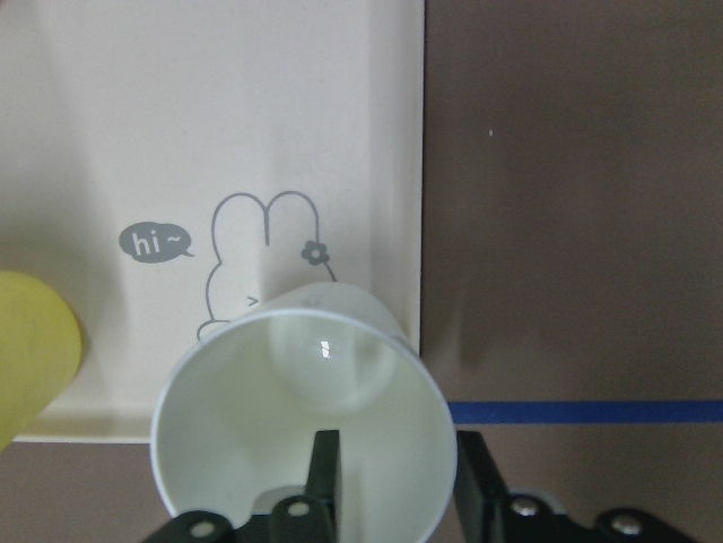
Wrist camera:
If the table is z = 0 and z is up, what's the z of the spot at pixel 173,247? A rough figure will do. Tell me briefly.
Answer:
Its height is 0 centimeters.
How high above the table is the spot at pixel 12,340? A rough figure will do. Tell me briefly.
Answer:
It's 5 centimeters up.
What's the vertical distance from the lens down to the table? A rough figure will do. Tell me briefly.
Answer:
It's 20 centimeters up.
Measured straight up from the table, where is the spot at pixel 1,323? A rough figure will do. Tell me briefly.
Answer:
It's 5 centimeters up.
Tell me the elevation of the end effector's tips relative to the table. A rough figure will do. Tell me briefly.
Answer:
I'd estimate 6 centimeters.
